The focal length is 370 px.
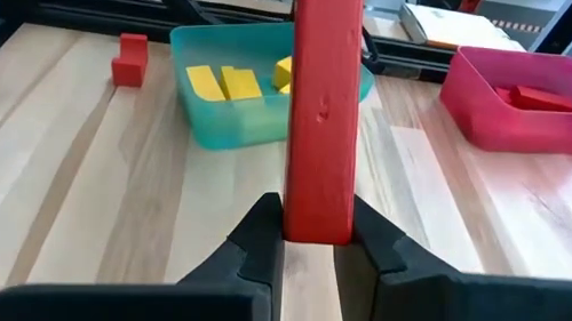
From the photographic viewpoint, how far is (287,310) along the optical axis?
267mm

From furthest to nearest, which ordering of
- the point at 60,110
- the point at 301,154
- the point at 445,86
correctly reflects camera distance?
the point at 445,86
the point at 60,110
the point at 301,154

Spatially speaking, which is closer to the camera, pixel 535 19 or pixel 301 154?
pixel 301 154

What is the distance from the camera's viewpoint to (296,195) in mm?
81

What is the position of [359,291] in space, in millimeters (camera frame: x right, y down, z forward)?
(14, 26, 75)

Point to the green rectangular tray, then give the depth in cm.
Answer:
[255, 126], 35.3 cm

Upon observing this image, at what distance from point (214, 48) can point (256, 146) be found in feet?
0.425

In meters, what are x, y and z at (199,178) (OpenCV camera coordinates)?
(-0.078, 0.016, 0.330)

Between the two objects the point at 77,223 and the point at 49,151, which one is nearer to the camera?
the point at 77,223

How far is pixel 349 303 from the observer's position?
83 millimetres

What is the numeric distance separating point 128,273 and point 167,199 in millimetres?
70

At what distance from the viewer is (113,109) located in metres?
0.366

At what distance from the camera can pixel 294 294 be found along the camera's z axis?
0.907 feet

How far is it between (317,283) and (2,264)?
22.2cm

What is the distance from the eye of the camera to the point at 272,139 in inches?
14.93

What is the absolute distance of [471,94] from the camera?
1.467ft

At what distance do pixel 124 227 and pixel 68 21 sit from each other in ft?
1.039

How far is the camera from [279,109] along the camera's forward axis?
13.71 inches
